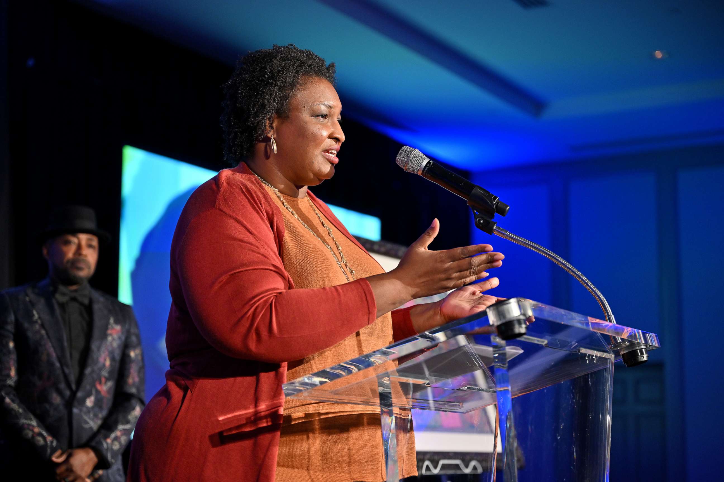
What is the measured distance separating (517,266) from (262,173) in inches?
278

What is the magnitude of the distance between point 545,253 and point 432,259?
0.28m

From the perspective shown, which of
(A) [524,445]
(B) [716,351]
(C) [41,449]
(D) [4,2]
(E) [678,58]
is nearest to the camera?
(A) [524,445]

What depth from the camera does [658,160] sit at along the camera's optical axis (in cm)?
787

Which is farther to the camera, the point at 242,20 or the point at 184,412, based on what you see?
the point at 242,20

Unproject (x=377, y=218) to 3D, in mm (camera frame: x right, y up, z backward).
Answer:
(136, 203, -6973)

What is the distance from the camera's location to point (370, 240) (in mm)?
3820

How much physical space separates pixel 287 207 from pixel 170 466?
22.0 inches

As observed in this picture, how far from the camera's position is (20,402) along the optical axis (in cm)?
316

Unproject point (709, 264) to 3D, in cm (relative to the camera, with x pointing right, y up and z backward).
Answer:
(331, -23, -743)

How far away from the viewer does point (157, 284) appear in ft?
14.6

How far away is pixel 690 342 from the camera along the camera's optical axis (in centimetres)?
739

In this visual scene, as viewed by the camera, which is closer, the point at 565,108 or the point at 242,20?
the point at 242,20

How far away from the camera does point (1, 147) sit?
12.7 ft

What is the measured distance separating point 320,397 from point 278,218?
41 cm

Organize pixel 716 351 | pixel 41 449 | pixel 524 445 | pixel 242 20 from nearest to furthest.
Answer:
1. pixel 524 445
2. pixel 41 449
3. pixel 242 20
4. pixel 716 351

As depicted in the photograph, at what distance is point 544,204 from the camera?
843 cm

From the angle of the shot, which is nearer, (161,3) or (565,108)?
(161,3)

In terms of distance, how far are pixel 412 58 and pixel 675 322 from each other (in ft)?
12.7

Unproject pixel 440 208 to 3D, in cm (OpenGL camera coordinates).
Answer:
(81, 34, -808)

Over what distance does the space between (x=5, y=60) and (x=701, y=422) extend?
651cm

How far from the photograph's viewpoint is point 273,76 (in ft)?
5.45

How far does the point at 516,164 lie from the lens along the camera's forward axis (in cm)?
859
